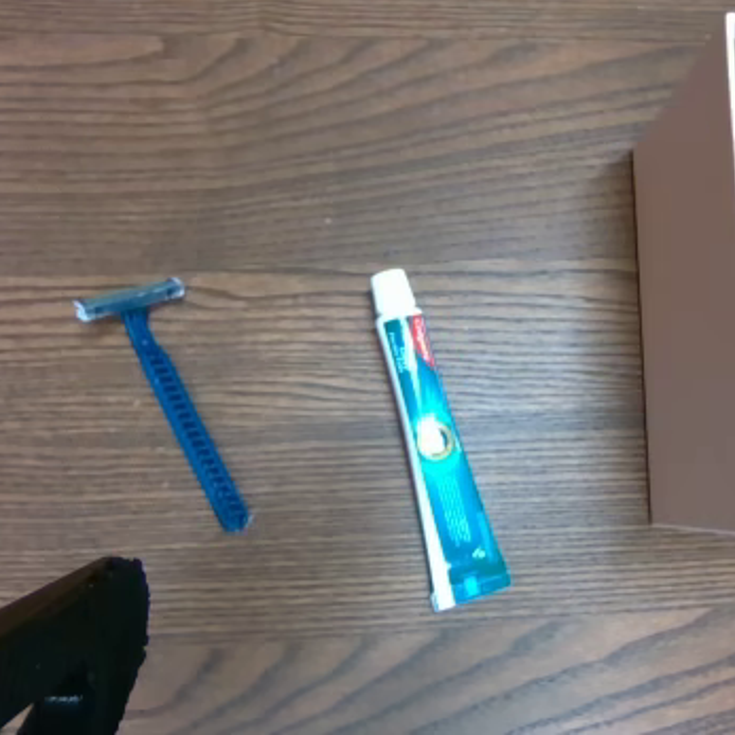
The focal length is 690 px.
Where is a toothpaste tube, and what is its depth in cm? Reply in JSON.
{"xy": [471, 575], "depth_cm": 28.6}
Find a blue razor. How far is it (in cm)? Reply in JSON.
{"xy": [132, 301], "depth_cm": 29.1}
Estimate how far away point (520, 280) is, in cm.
32.4
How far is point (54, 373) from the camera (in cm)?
29.2
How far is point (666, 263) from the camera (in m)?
0.293
